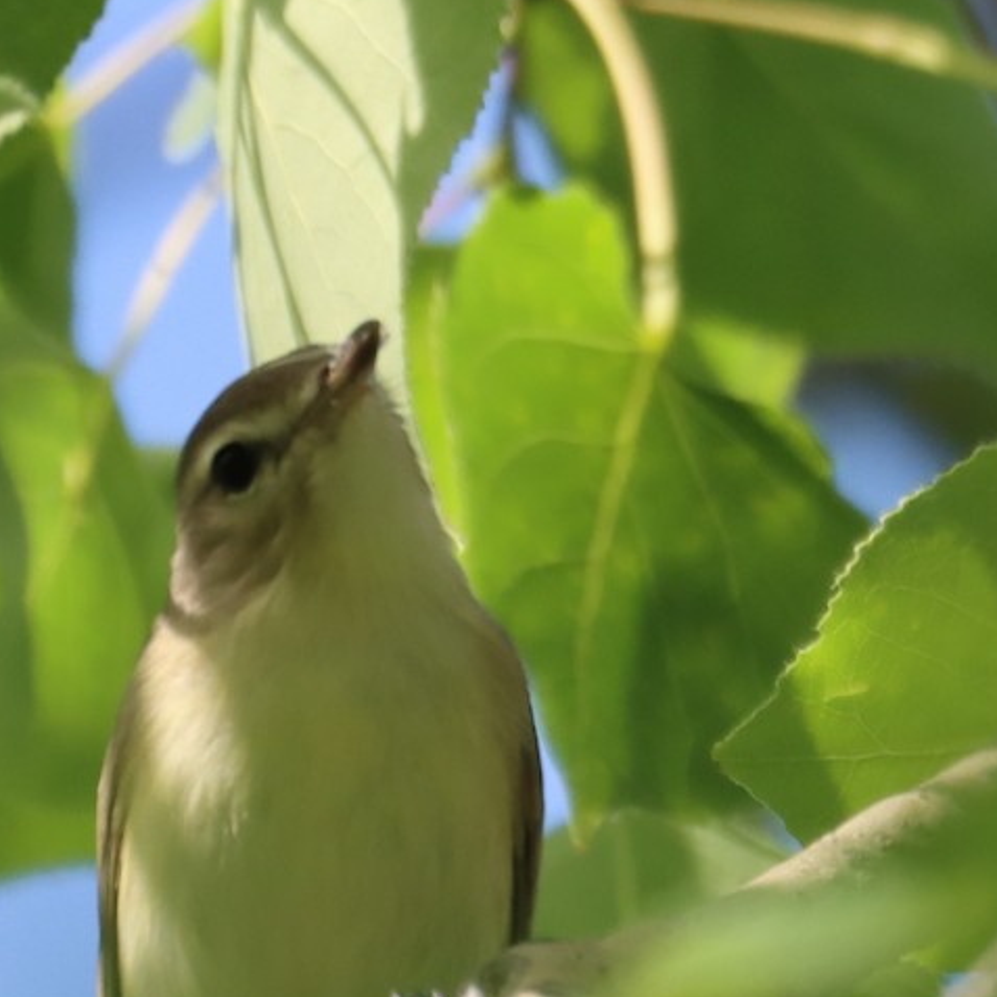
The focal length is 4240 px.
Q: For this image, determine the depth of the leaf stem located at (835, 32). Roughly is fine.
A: 14 inches
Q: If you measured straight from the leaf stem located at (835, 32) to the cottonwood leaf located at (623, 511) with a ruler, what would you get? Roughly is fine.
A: 2 inches
